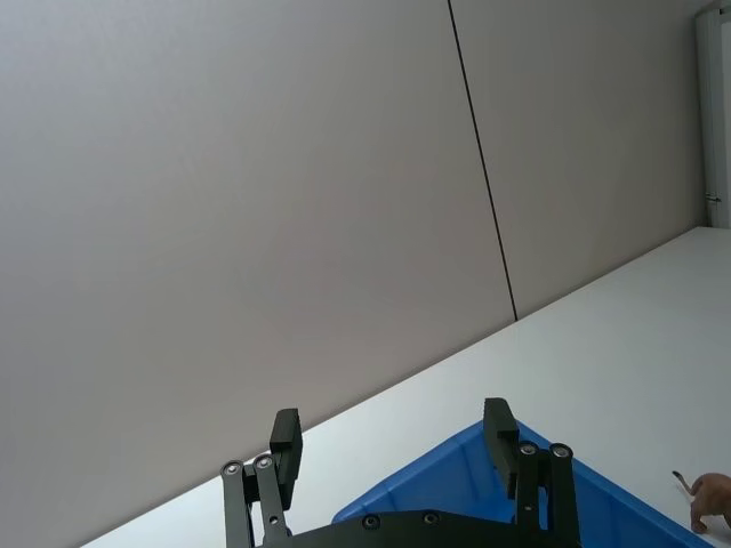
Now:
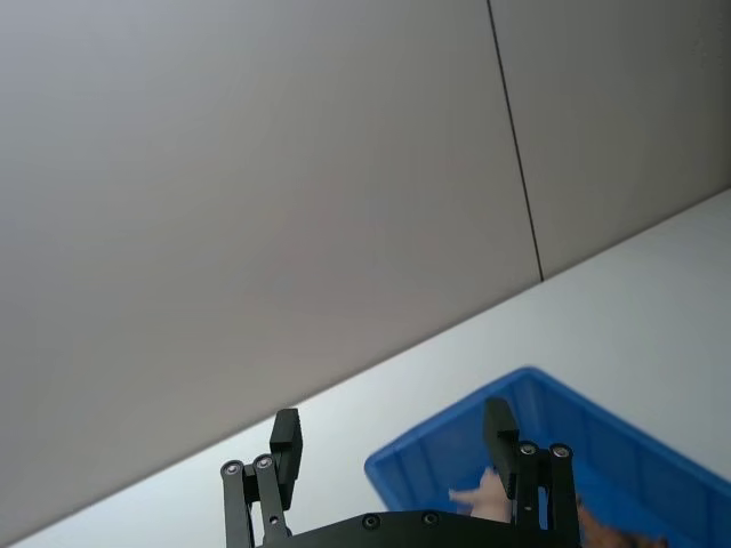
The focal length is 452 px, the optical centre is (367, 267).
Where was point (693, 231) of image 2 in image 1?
[660, 271]
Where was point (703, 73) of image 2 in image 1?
[662, 121]
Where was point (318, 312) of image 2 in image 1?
[289, 353]
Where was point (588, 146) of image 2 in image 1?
[558, 188]
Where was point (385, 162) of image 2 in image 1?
[359, 202]
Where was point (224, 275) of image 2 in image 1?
[191, 316]
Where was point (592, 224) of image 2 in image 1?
[563, 263]
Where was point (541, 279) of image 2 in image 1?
[516, 318]
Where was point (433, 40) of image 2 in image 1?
[406, 85]
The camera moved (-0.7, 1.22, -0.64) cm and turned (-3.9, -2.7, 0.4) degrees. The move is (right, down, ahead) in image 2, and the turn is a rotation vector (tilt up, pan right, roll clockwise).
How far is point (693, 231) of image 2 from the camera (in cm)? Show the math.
Same point in image 1: (660, 271)
Lens distortion: small
Corrected for the turn = (660, 271) rotated by (3.9, 2.7, -0.4) degrees = (692, 238)
Parallax in y = 238 - 231 = 7 px, too small to triangulate
Estimated depth: about 68.2 cm
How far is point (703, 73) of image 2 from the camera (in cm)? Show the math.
Same point in image 1: (662, 121)
Lens distortion: small
Corrected for the turn = (662, 121) rotated by (3.9, 2.7, -0.4) degrees = (700, 78)
Parallax in y = 78 - 73 = 5 px, too small to triangulate
Estimated depth: about 70.2 cm
